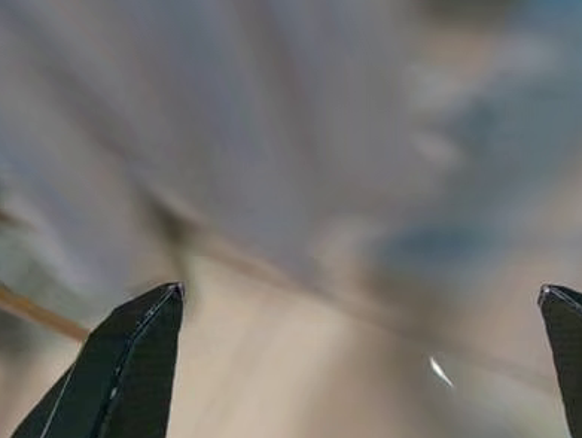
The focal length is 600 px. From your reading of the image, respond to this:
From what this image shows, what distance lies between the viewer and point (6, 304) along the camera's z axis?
0.811 meters

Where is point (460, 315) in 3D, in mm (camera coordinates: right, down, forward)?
(237, 134, 837)

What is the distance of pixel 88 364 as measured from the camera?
0.083m

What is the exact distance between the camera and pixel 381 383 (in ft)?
2.706

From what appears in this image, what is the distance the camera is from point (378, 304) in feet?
2.870

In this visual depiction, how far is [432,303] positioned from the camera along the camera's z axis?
0.857 m

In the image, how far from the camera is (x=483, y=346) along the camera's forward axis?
0.810 meters

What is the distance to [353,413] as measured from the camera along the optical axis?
822 mm

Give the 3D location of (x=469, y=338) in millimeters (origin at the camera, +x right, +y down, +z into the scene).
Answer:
(244, 164, 819)

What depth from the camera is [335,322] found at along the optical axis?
34.90 inches

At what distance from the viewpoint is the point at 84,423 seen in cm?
7.4

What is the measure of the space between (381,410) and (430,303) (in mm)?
165

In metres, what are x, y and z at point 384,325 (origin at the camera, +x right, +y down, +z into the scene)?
(0.133, 0.152, 0.857)
